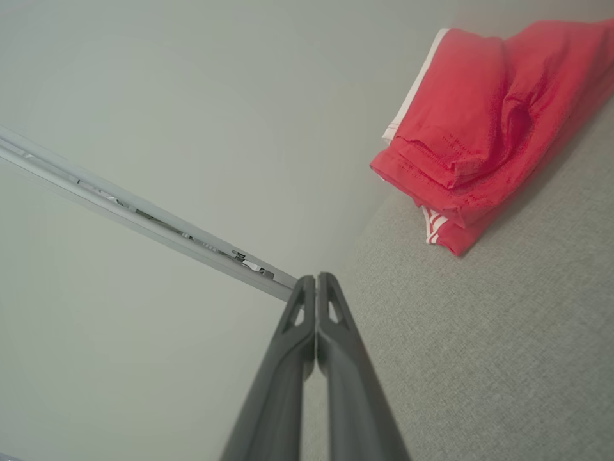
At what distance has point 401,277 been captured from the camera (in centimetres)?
29.1

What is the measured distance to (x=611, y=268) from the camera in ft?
0.47

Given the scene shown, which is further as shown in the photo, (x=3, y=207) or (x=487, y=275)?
(x=3, y=207)

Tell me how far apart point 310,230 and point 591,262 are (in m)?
0.63

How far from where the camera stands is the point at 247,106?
0.69 metres

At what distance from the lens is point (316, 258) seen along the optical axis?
796 millimetres

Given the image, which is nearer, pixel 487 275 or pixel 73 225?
pixel 487 275

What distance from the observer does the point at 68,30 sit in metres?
0.61

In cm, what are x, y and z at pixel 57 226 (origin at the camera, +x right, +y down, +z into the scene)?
(-55.3, -0.9, 70.5)

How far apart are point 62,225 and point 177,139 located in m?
0.32

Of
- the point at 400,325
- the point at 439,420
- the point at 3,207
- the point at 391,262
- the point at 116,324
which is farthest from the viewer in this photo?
the point at 116,324

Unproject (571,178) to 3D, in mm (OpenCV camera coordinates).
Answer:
(166, -33, 193)

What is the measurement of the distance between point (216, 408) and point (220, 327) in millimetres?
262

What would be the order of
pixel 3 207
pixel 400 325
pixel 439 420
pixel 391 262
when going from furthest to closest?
1. pixel 3 207
2. pixel 391 262
3. pixel 400 325
4. pixel 439 420

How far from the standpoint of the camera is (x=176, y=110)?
67.3 centimetres

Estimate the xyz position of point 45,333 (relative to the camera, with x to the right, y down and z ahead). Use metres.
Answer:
(-0.649, 0.254, 0.763)

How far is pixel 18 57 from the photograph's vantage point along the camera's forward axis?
616 millimetres

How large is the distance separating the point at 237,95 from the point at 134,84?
202 millimetres

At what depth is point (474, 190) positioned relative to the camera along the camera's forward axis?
0.779ft

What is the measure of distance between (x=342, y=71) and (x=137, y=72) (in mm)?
410

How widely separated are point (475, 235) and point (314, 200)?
53.2 cm

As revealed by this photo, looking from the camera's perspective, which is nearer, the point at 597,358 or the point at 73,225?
the point at 597,358

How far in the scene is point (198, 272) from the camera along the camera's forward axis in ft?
2.53
